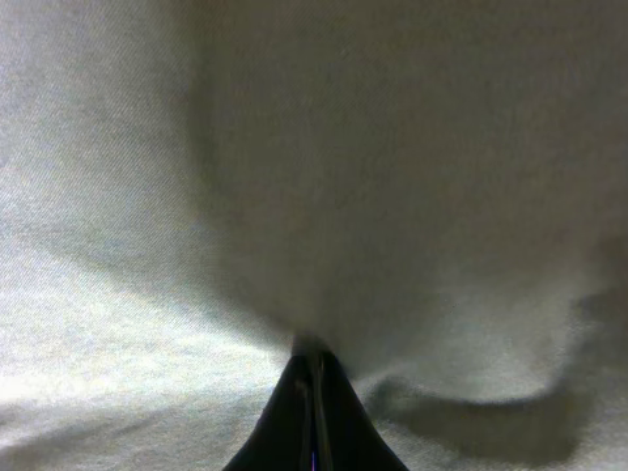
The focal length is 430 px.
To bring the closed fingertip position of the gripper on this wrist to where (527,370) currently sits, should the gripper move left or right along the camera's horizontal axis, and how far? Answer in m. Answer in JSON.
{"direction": "right", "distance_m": 0.046}

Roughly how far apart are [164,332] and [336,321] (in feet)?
0.126

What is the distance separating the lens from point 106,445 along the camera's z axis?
0.109 m

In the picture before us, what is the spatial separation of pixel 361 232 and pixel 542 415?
0.060m

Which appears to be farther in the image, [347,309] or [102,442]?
[102,442]

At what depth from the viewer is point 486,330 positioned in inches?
3.38

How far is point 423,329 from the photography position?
8.8 cm

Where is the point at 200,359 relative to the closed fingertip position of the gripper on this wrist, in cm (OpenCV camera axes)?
(-2.5, -0.6, 0.2)

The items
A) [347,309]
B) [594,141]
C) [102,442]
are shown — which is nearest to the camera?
[594,141]

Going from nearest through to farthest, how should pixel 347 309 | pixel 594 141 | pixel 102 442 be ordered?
pixel 594 141, pixel 347 309, pixel 102 442

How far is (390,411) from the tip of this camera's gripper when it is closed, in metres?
0.021

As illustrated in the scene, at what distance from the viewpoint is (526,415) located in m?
0.095

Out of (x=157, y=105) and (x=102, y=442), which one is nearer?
(x=157, y=105)

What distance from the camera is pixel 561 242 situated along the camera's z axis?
76 mm

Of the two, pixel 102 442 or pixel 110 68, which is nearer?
pixel 110 68

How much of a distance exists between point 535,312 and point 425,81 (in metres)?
0.049

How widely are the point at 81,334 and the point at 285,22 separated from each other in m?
0.078

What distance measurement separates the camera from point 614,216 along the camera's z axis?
0.237ft

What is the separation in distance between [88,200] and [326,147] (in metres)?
0.047

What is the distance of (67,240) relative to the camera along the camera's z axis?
0.086 meters

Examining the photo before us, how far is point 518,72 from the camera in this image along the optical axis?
6.4 centimetres

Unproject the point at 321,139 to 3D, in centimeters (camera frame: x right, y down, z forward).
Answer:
(0.1, -1.6, 7.3)

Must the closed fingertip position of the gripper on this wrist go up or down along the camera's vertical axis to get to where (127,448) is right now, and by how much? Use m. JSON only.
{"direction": "down", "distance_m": 0.021}

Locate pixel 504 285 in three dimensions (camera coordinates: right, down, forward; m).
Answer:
(0.036, 0.010, 0.081)

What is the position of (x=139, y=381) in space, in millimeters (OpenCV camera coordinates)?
(-42, 35, 100)

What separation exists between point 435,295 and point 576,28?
0.163ft

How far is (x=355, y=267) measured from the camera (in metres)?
0.083
